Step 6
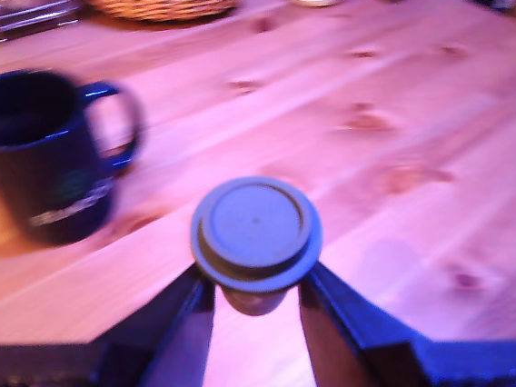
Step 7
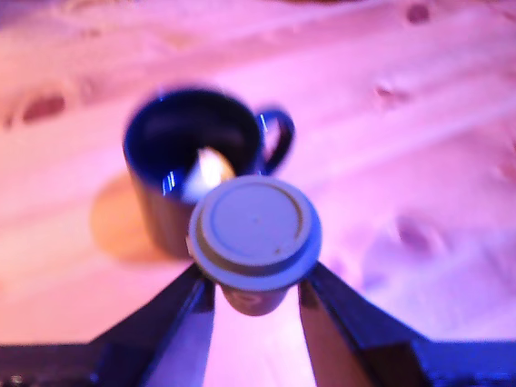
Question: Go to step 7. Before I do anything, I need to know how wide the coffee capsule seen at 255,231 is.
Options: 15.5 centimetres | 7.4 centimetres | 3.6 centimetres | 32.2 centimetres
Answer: 3.6 centimetres

